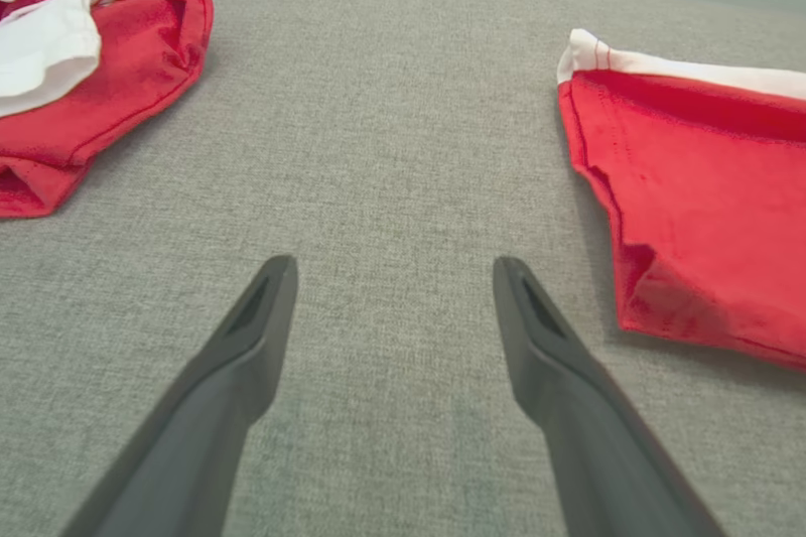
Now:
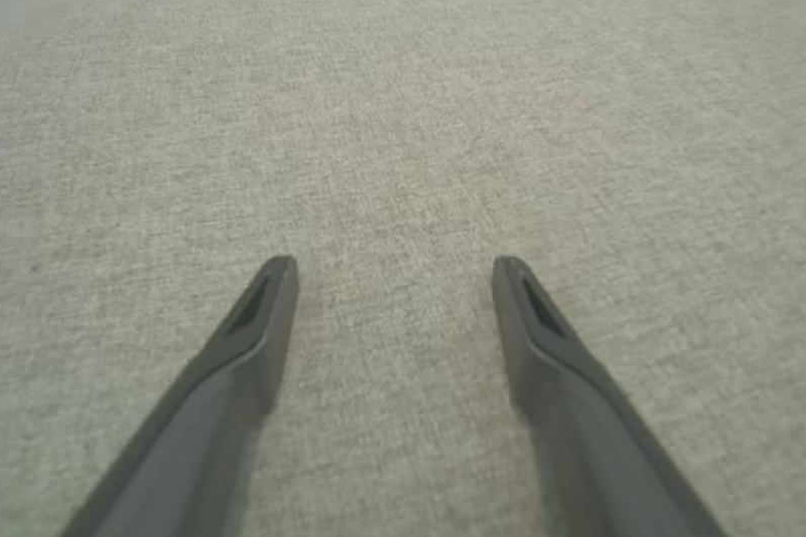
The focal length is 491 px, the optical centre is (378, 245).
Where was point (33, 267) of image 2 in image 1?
[479, 100]
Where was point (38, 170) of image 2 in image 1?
[469, 63]
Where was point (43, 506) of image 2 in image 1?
[503, 174]
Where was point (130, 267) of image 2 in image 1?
[525, 111]
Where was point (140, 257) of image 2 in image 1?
[529, 108]
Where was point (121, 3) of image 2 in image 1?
out of view
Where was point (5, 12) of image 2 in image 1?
out of view
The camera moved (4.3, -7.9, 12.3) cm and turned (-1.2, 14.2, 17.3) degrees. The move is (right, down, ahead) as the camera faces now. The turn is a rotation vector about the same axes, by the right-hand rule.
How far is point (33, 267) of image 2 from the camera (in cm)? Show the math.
Same point in image 1: (479, 100)
Lens distortion: small
Corrected for the turn = (479, 100) rotated by (1.2, -14.2, -17.3) degrees = (309, 85)
Shift in x = 309 - 33 = 276 px
Pixels from centre = 309 - 378 = -69 px
Depth = (focal length · move right - pixels from centre · move ahead) / shift = (491 · 4.3 - (-69) · 12.3) / 276 = (2111.3 - (-848.7)) / 276 = 2960 / 276 = 10.7 cm
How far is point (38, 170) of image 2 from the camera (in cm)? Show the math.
Same point in image 1: (469, 63)
Lens distortion: small
Corrected for the turn = (469, 63) rotated by (1.2, -14.2, -17.3) degrees = (288, 51)
Shift in x = 288 - 38 = 250 px
Pixels from centre = 288 - 378 = -90 px
Depth = (focal length · move right - pixels from centre · move ahead) / shift = (491 · 4.3 - (-90) · 12.3) / 250 = (2111.3 - (-1107)) / 250 = 3218.3 / 250 = 12.9 cm
